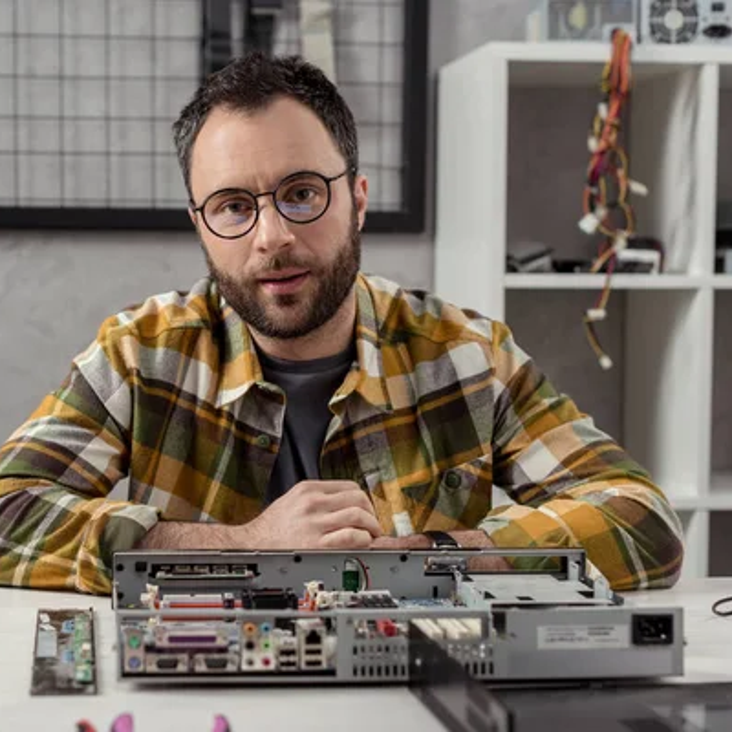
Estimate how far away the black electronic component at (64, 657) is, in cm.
110.3
